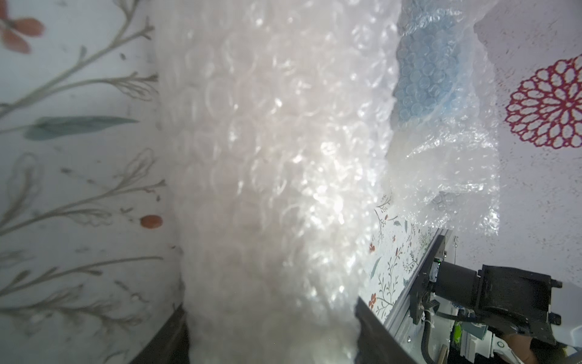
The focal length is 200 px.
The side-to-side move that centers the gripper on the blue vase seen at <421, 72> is 13.4 cm to the right.
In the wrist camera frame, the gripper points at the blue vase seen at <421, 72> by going up.
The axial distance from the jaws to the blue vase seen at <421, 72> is 14.9 cm.
